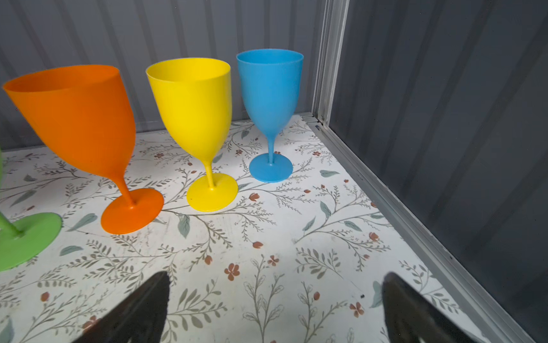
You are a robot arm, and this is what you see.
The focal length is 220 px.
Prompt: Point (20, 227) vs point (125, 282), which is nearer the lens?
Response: point (125, 282)

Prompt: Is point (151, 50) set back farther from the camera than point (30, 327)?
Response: Yes.

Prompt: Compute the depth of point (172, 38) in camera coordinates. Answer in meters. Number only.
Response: 0.400

